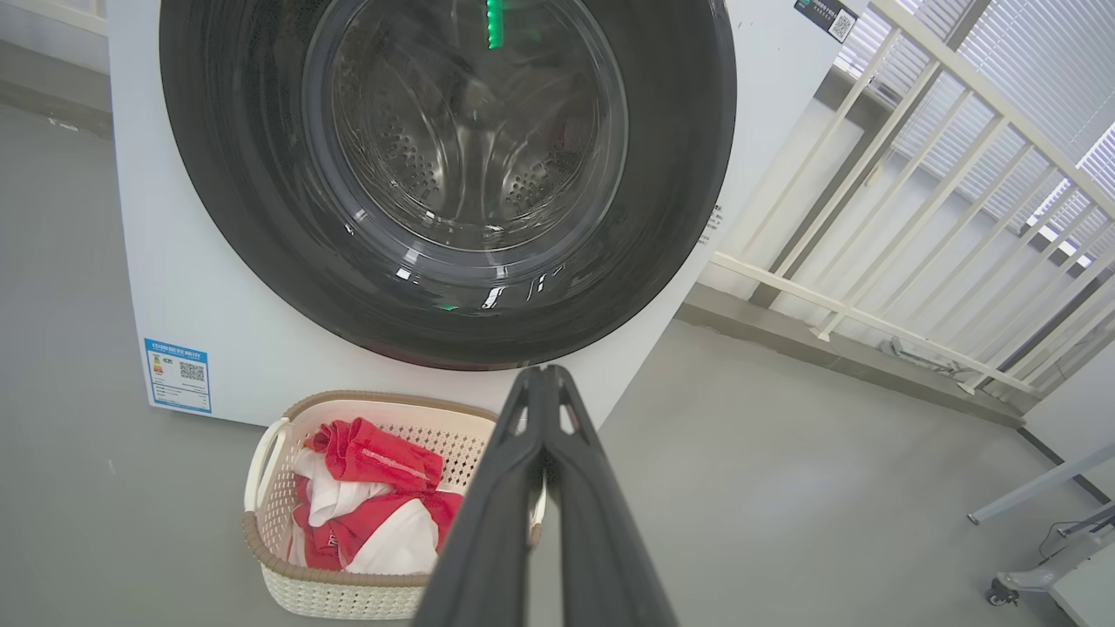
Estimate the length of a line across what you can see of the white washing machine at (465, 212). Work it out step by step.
Real size ≈ 63.2 cm
Edge pixels: (123, 212), (738, 212)
Size in the image = 738 - 123 = 615 px
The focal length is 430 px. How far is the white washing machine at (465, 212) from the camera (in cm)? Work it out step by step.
Depth = focal length · real size / size in the image = 430 · 63.2 / 615 = 44.2 cm
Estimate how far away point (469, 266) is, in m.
0.505
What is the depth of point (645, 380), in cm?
111.8
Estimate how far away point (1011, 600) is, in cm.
98.4
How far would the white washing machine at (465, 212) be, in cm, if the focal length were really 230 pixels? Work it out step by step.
Depth = focal length · real size / size in the image = 230 · 63.2 / 615 = 23.6 cm
